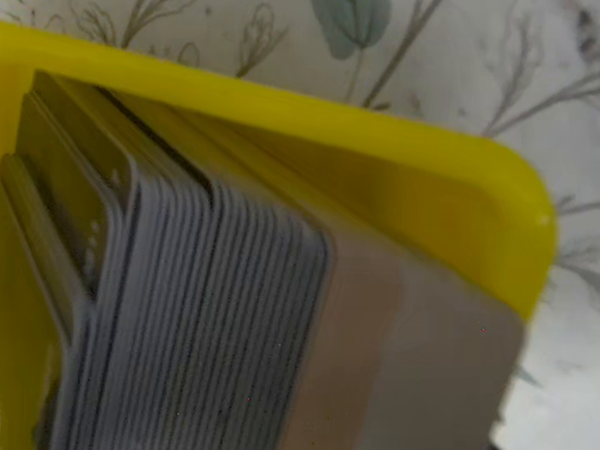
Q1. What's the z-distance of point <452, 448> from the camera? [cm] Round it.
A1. Approximately 8 cm.

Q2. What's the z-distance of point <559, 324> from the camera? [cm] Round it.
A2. Approximately 12 cm.

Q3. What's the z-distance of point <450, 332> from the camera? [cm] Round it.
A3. Approximately 8 cm.

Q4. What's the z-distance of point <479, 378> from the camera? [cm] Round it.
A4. Approximately 8 cm.

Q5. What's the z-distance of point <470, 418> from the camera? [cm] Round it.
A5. Approximately 8 cm.

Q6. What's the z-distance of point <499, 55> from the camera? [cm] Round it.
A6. Approximately 11 cm.

